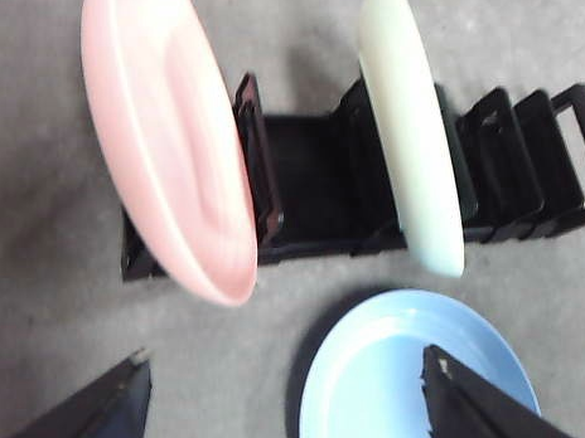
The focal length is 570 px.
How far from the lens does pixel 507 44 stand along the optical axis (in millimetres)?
609

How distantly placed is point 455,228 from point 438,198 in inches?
0.85

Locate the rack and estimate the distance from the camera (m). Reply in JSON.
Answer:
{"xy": [304, 178], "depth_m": 0.440}

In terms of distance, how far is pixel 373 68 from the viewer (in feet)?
1.064

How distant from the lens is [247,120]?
0.378 metres

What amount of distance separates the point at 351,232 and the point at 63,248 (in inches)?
7.91

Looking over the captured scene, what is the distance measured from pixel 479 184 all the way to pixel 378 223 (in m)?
0.123

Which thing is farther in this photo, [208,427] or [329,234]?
[329,234]

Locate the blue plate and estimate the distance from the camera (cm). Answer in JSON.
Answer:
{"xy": [380, 418], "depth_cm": 39.8}

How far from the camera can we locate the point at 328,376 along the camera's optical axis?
385 mm

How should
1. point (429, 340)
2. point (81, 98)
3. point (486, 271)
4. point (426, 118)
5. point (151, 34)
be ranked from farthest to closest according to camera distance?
point (486, 271), point (429, 340), point (81, 98), point (151, 34), point (426, 118)

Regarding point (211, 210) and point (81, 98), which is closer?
point (211, 210)

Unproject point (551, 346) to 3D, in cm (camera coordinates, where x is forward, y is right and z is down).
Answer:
(48.9, 22.0, 10.9)

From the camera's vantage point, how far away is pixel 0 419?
0.314 metres

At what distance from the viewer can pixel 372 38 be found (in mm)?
324

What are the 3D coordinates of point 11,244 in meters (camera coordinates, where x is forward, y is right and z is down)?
(0.348, -0.171, 0.016)

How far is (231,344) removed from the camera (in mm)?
381

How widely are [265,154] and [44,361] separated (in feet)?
0.584

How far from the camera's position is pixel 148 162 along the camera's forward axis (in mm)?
227
